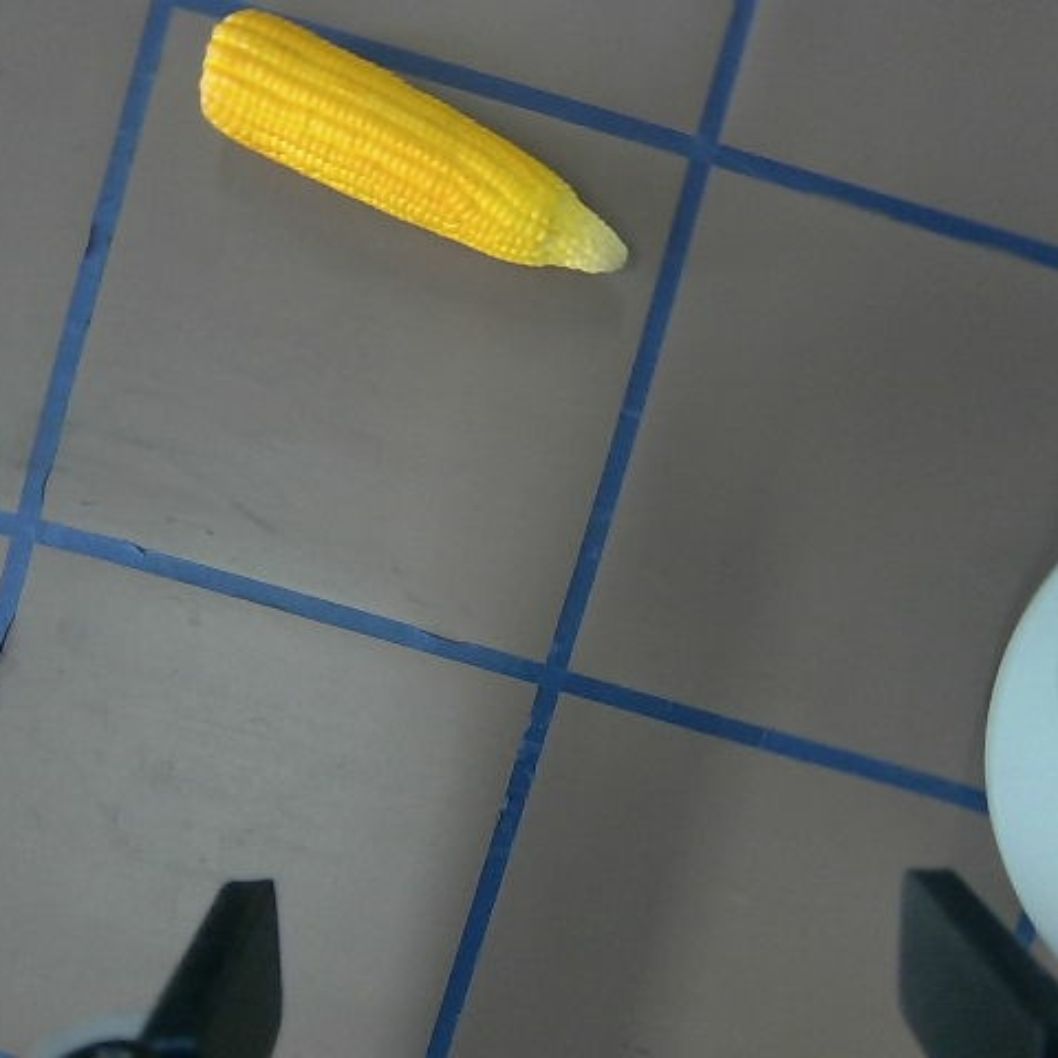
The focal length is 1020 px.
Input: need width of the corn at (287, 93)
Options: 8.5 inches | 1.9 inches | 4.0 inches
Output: 1.9 inches
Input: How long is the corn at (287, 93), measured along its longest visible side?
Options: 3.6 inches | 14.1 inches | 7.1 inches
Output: 7.1 inches
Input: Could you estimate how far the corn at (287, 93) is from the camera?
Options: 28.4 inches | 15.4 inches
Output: 15.4 inches
